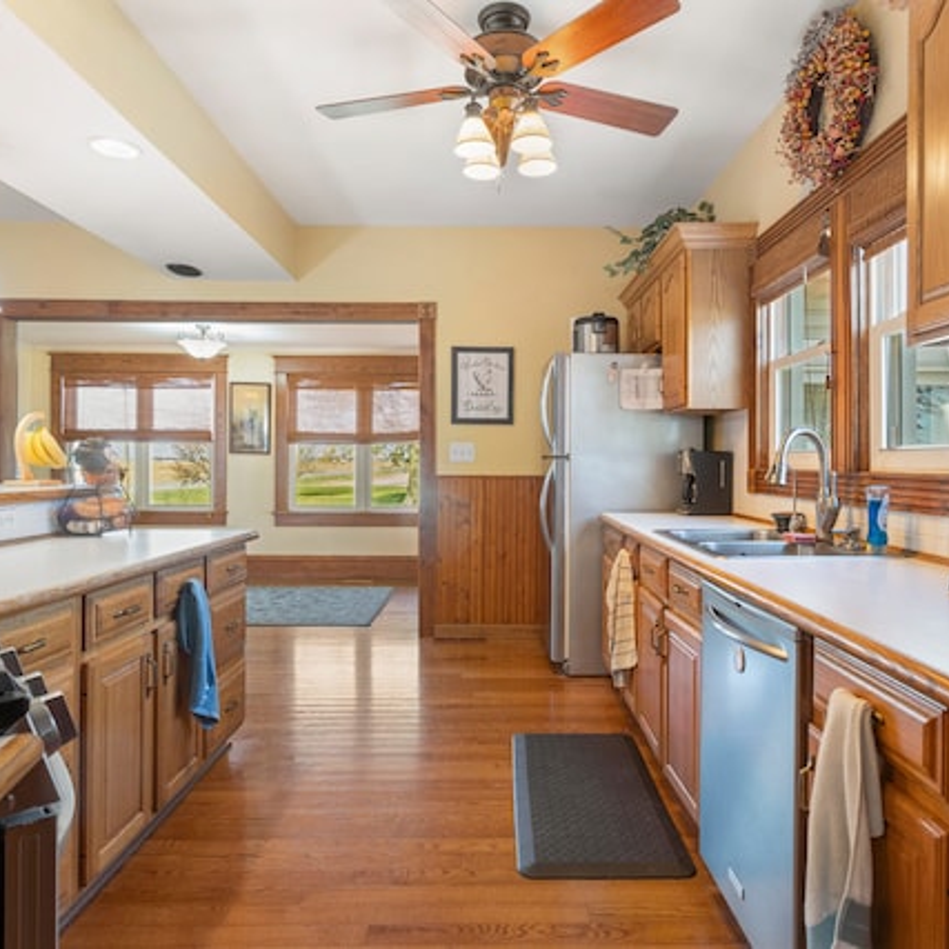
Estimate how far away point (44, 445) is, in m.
2.729
